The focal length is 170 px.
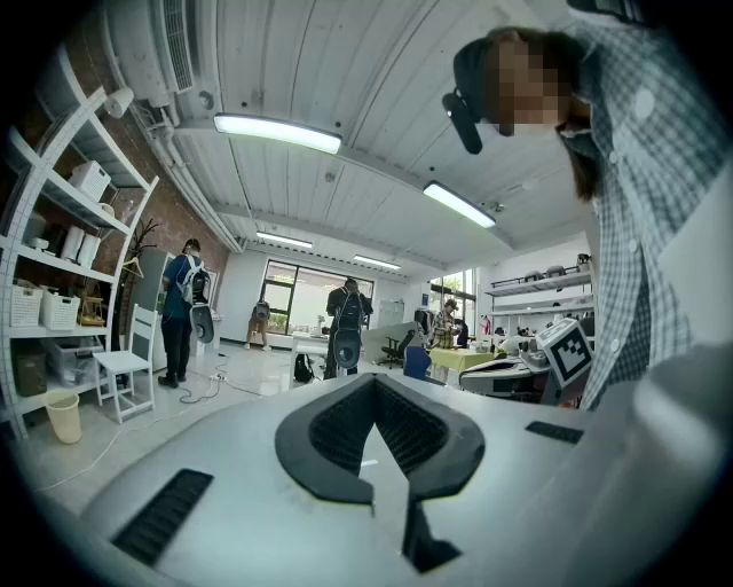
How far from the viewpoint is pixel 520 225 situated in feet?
7.414

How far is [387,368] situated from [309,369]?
200.8 centimetres

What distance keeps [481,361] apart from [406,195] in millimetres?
2557

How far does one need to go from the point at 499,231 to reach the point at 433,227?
3.978 feet

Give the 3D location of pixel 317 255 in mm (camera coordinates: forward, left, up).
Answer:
(4949, 1520, 1110)

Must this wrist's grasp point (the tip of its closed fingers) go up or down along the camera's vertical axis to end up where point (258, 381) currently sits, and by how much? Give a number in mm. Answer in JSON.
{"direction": "down", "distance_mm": 1216}

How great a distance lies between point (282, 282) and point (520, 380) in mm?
5391

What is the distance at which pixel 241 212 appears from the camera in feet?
8.934

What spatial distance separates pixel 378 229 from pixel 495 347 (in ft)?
10.006

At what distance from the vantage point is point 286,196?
245.5cm

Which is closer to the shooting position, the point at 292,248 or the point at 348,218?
the point at 348,218

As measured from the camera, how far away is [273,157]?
1.683m

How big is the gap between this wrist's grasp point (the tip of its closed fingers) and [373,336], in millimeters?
4689

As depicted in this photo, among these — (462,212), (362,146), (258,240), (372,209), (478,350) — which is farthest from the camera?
(258,240)

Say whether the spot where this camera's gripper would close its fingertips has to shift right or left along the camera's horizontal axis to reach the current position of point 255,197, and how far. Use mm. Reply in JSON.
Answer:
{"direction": "left", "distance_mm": 1958}

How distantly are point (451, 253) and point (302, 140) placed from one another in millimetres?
3637

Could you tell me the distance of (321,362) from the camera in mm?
3589

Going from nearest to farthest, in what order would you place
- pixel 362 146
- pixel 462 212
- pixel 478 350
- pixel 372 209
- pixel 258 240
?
pixel 362 146 < pixel 462 212 < pixel 478 350 < pixel 372 209 < pixel 258 240

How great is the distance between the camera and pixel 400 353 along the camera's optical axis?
170.73 inches

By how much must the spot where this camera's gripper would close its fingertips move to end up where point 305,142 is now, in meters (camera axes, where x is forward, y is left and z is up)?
(1.085, 0.572, 1.375)

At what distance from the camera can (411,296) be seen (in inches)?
231.07

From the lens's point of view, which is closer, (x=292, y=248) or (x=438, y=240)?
(x=438, y=240)

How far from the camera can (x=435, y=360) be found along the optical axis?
2351 millimetres

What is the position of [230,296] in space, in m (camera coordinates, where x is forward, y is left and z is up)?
(3.995, 3.770, -0.103)

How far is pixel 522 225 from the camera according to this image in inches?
88.18

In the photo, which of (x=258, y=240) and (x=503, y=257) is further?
(x=258, y=240)

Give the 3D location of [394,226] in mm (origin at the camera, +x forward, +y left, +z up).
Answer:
(3058, -465, 1219)
